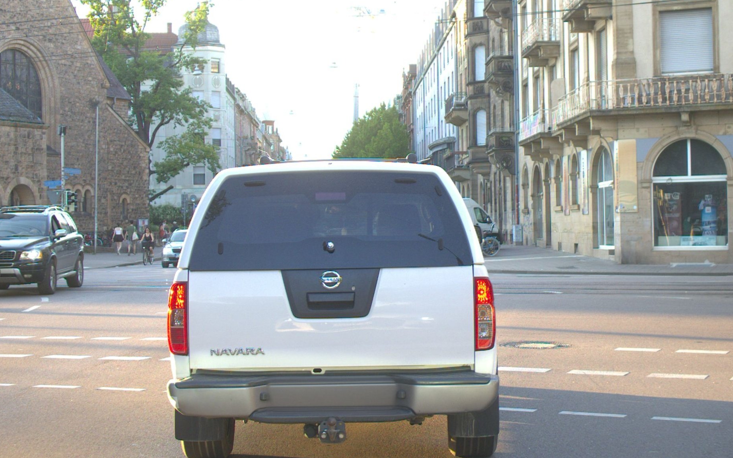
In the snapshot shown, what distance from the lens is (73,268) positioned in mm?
28334

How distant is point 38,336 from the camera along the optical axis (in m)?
16.8

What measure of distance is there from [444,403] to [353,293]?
0.71 meters

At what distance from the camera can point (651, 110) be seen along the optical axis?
1608 inches

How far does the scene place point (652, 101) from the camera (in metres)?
41.0

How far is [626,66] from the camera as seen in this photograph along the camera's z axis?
41.6 metres

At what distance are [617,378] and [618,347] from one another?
2413 mm

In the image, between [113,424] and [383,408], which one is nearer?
[383,408]

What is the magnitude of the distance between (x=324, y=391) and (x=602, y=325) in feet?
33.2

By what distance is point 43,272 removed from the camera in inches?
1068

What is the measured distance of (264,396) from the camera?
689 centimetres

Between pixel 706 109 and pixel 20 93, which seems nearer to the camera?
pixel 706 109

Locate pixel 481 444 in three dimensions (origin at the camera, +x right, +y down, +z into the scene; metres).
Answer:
(0.64, 1.19, 7.56)

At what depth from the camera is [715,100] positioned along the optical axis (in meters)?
40.1

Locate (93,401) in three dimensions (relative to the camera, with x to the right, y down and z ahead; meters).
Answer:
(-2.17, 1.36, 10.83)

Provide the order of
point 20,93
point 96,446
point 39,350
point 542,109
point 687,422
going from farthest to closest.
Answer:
point 20,93 > point 542,109 > point 39,350 > point 687,422 > point 96,446

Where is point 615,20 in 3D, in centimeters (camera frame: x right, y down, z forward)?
(804, -670, 4389)

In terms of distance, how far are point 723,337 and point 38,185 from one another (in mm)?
59343

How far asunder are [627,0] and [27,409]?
112ft

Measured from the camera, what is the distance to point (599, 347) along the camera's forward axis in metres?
14.2

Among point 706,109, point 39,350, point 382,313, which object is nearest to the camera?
point 382,313

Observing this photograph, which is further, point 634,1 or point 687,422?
point 634,1

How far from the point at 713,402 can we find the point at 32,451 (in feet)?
16.7
